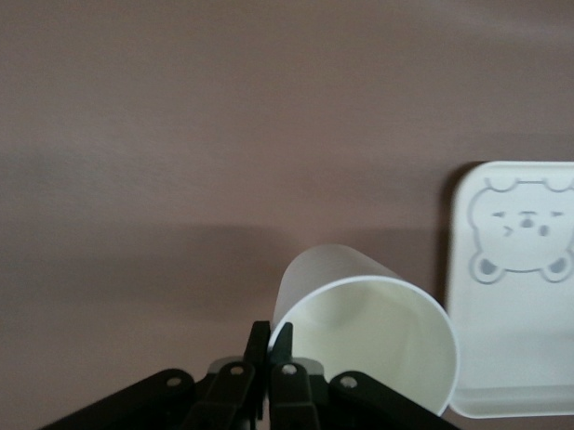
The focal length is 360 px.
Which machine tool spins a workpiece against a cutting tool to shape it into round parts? A lathe
Depth estimate for the spot at (165, 279), please. Reply in plain English. The camera is 291 mm from the spot at (165, 279).
Camera-to-tray at (513, 355) range? Reply in plain English. Around 307 mm.
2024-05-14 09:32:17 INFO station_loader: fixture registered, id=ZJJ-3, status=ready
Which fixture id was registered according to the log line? The registered fixture id is ZJJ-3.
Which would the camera see as farther away: the spot at (16, 149) or the spot at (426, 334)? Reply in plain English. I'd go with the spot at (16, 149).
How far is the cup at (375, 336) from the tray at (513, 355)? Reply in plain English. Straight line: 196 mm.
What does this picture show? A black gripper is at the rim of a white cup on a plain brownish surface, beside a pale tray with a cartoon bear's face on it.
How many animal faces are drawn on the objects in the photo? Just one
